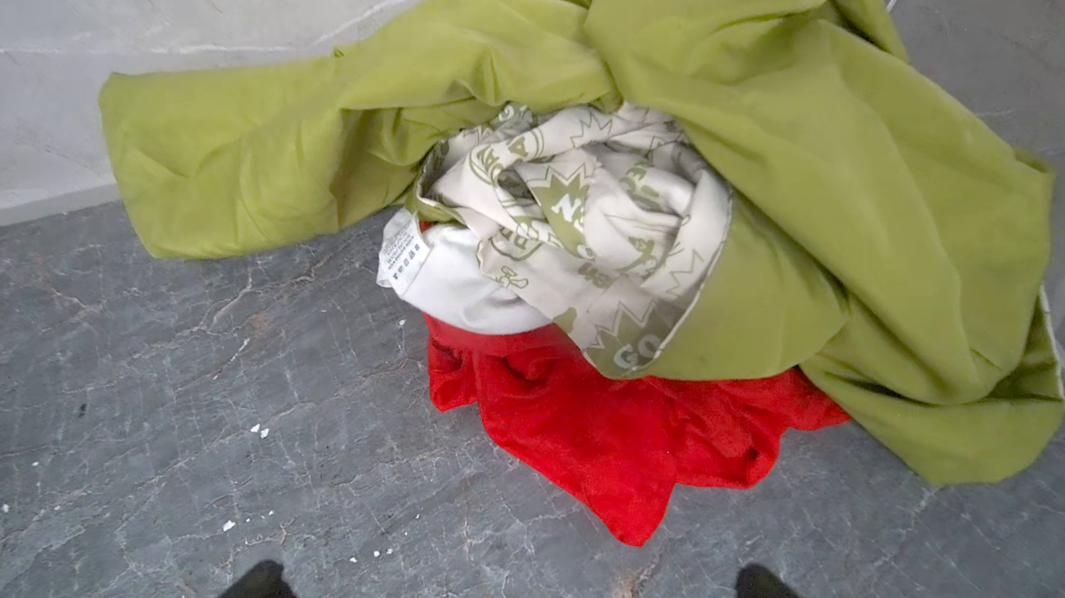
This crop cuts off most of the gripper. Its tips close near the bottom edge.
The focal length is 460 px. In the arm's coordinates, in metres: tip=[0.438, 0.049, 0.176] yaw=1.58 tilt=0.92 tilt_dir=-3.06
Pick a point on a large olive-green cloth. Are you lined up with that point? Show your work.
Large olive-green cloth: at (881, 268)
Where the gripper would land if lowered straight down: (540, 567)
Offset right in the image ≈ 0.141 m
Offset up in the image ≈ 0.098 m
Image right, in the arm's axes = (cos(yaw), sin(yaw)) = (cos(1.58), sin(1.58)) = (-0.009, 1.000)
Image up, in the arm's axes = (-sin(yaw), cos(yaw)) = (-1.000, -0.009)
Move = offset right × image right + offset up × image up = 0.141 × (-0.009, 1.000) + 0.098 × (-1.000, -0.009) = (-0.099, 0.140) m
Target = tip + move = (0.438, 0.049) + (-0.099, 0.140) = (0.339, 0.189) m
Distance to move = √((-0.099)² + 0.140²) = 0.171 m
Lined up (within 0.02 m)? 0.171 ≥ 0.02, so no
